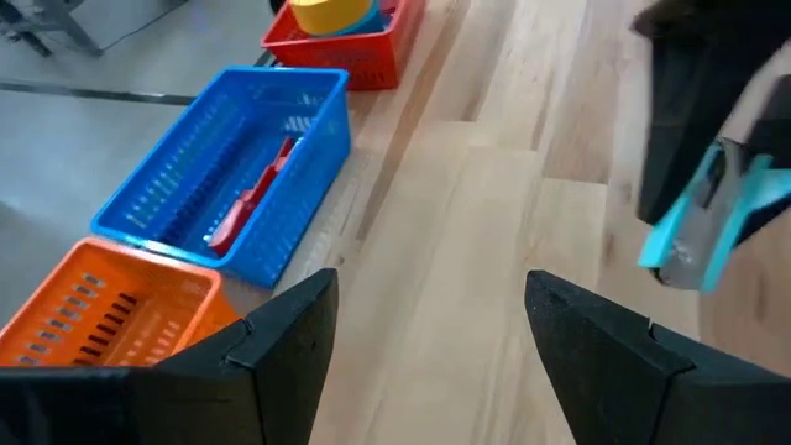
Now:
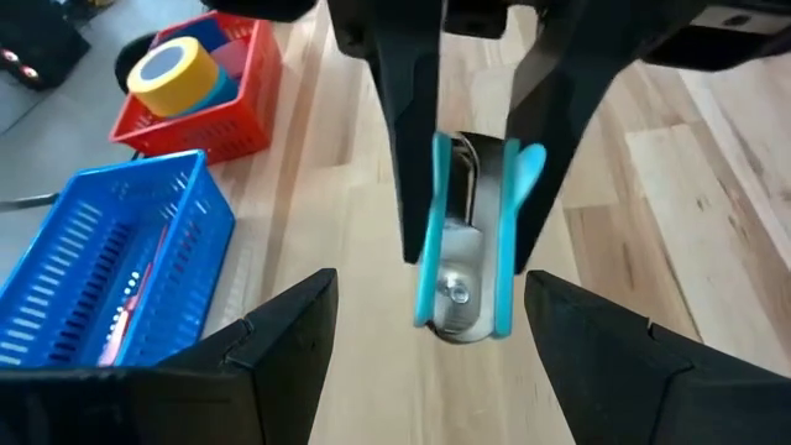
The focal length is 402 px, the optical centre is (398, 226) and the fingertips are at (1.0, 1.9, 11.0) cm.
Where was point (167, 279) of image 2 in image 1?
[285, 189]
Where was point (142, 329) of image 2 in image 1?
[257, 227]
